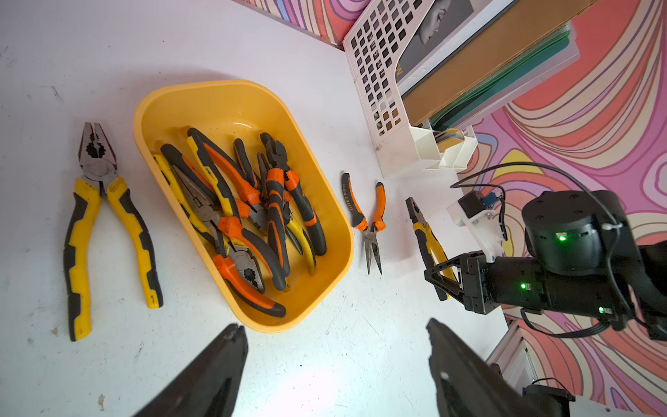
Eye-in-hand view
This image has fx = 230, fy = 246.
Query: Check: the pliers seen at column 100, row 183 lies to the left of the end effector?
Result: yes
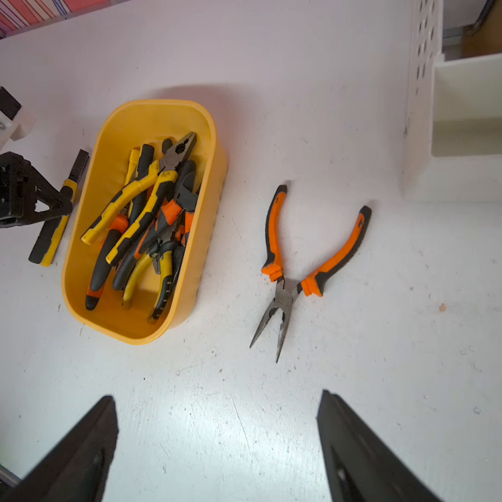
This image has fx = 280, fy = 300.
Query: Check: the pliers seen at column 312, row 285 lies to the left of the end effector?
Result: no
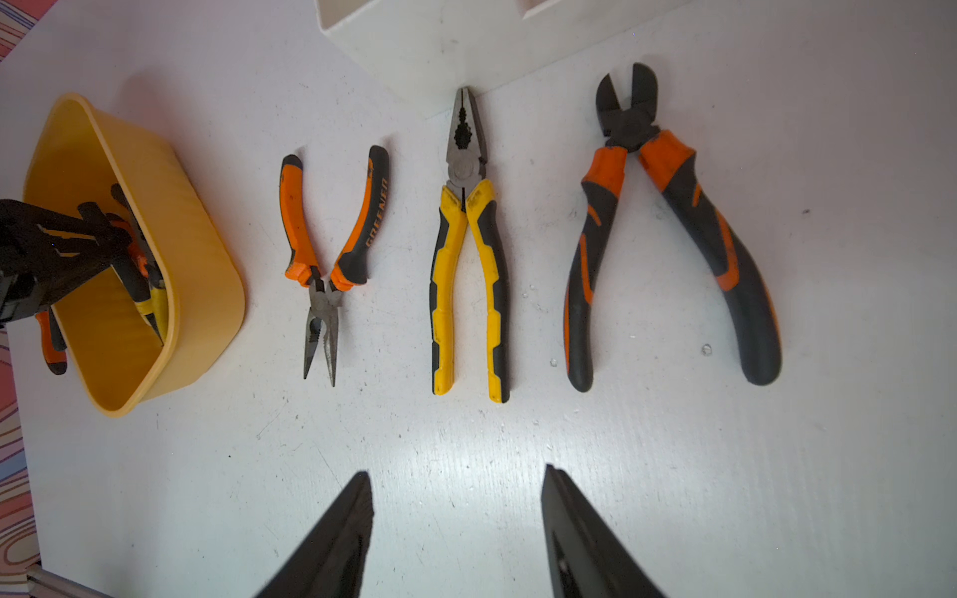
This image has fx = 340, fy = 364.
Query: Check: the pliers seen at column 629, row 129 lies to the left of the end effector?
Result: no
